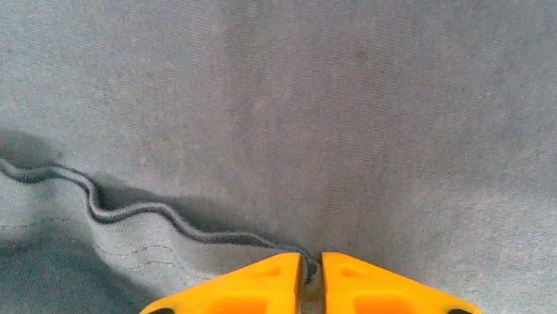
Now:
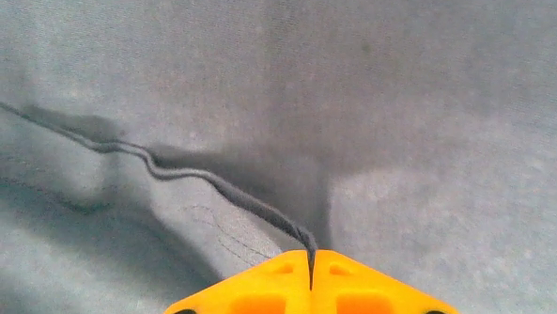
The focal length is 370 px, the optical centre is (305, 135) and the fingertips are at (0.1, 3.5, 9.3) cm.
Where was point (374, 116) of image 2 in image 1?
[371, 146]
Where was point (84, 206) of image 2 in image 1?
[5, 248]
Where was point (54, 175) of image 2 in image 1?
out of view
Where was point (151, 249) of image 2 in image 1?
[93, 299]
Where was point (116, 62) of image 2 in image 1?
[42, 69]
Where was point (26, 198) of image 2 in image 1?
out of view
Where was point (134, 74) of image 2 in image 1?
[66, 85]
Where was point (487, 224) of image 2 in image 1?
[513, 279]
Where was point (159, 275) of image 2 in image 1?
out of view
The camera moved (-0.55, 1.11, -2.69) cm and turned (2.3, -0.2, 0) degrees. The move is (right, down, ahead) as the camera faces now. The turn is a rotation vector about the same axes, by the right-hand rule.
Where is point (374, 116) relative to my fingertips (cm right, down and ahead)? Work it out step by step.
Same point in image 1: (371, 146)
Lens distortion: small
With the camera's turn undone = (371, 146) rotated by (-2.3, 0.2, 0) degrees = (372, 161)
Parallax in y = 161 − 116 = 45 px
Pixels from centre = 161 − 135 = 26 px
Depth = (focal length × move down − pixels from centre × move ahead) ÷ parallax = (370 × 1.11 − 26 × (-2.69)) ÷ 45 = (410.7 − (-69.94)) ÷ 45 = 480.64 ÷ 45 = 10.7 cm
Right of the camera = (x − centre x) × depth ÷ focal length = (374 − 305) × 10.7 ÷ 370 = 2.0 cm
Down from the camera = (y − centre y) × depth ÷ focal length = (116 − 135) × 10.7 ÷ 370 = -0.5 cm
From the fingertips = (right, down, depth) − fingertips = (2.0, -0.5, 10.7) − (0.1, 3.5, 9.3) = (1.9, -4.0, 1.4) cm
Would closing now pinch that exact spot? no
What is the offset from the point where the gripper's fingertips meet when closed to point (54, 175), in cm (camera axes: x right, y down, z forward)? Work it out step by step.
Same point in image 1: out of view, so can't triangulate
Estimated depth ≈ 13.8 cm
Right of the camera = (x − centre x) × depth ÷ focal length = (54 − 305) × 13.8 ÷ 370 = -9.4 cm
Down from the camera = (y − centre y) × depth ÷ focal length = (175 − 135) × 13.8 ÷ 370 = 1.5 cm
From the fingertips = (right, down, depth) − fingertips = (-9.4, 1.5, 13.8) − (0.1, 3.5, 9.3) = (-9.5, -2.0, 4.5) cm
Would closing now pinch that exact spot? no
